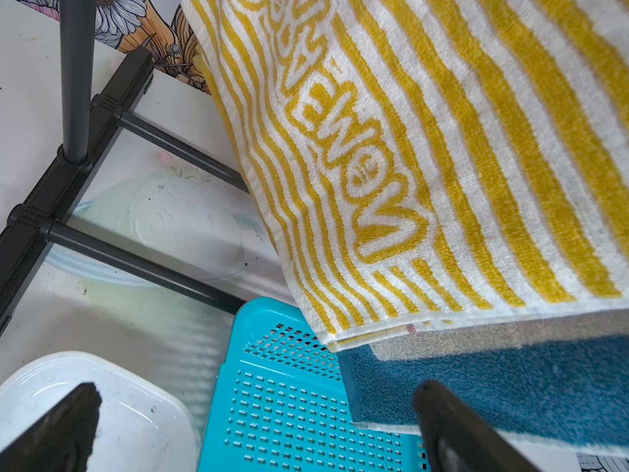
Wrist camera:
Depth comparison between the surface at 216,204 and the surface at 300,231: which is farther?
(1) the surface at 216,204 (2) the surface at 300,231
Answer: (1)
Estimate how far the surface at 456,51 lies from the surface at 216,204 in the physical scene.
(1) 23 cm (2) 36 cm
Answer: (2)
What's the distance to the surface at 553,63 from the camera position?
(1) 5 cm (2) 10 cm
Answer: (2)
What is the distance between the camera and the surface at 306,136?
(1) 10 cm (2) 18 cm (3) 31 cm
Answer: (2)
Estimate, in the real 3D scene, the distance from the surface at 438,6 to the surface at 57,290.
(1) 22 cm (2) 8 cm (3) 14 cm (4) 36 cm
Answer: (4)
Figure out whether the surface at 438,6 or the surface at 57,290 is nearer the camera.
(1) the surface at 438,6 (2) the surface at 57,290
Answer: (1)
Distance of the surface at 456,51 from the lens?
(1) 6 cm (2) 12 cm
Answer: (2)
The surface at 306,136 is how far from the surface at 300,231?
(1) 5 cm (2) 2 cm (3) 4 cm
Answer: (1)
